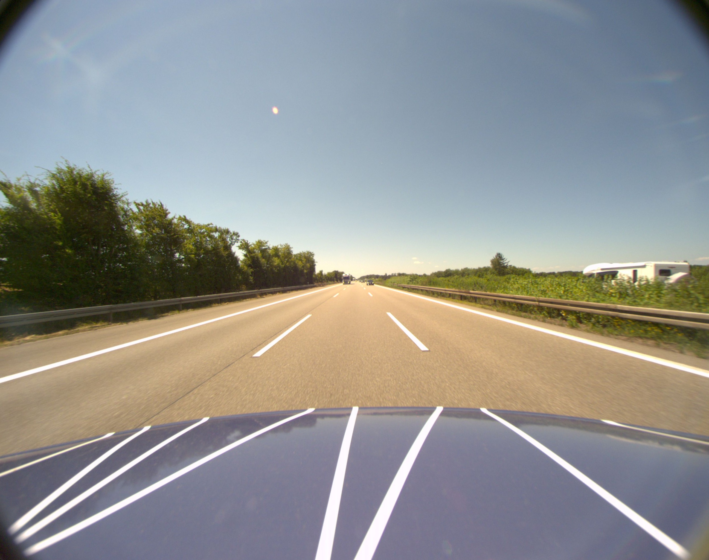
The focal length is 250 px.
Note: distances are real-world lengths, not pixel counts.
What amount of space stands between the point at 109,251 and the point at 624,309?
21.0m

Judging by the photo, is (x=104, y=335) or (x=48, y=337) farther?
(x=48, y=337)

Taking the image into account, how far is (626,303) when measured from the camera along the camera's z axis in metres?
6.46

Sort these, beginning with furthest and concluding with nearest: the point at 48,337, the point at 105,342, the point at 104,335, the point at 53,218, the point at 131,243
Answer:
1. the point at 131,243
2. the point at 53,218
3. the point at 48,337
4. the point at 104,335
5. the point at 105,342

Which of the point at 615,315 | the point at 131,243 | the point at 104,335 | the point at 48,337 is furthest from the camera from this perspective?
the point at 131,243

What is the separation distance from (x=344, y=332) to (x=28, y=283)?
1251 centimetres

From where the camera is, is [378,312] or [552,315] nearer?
[552,315]

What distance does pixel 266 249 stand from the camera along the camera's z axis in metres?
34.6

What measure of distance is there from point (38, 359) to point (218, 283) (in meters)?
17.3

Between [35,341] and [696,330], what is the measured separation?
54.5 ft

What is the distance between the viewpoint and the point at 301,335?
7545 millimetres

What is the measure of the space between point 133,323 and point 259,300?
11.0 metres

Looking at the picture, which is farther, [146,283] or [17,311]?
[146,283]

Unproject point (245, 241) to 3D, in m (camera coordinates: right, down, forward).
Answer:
(-13.68, -5.05, 30.88)

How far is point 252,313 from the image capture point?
13285 millimetres

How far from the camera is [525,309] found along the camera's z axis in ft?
32.6

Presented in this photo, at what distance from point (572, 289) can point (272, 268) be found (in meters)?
34.9

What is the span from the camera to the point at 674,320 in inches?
196

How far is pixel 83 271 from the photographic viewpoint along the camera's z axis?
1154 cm

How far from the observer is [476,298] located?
43.9 ft

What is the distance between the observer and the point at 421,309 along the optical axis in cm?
1284

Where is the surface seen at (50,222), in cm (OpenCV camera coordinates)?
(-1278, -254, 1040)

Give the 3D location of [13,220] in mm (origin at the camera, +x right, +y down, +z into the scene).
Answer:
(-12863, -2324, 9345)
